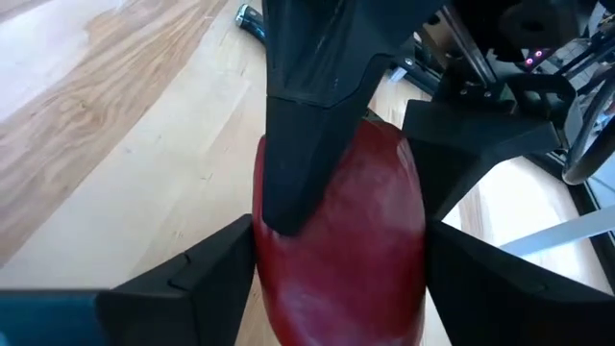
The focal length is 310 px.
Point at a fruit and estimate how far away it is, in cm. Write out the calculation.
Pixel: (342, 231)
Edges: (254, 233), (424, 233)
Span in pixels = 424 − 254 = 170 px
True span ≈ 5.0 cm
Distance = focal length × true span / span in pixels = 310 × 5.0 / 170 = 9.1 cm
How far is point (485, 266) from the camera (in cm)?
6.9
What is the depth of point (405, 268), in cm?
8.7
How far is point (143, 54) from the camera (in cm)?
21.4
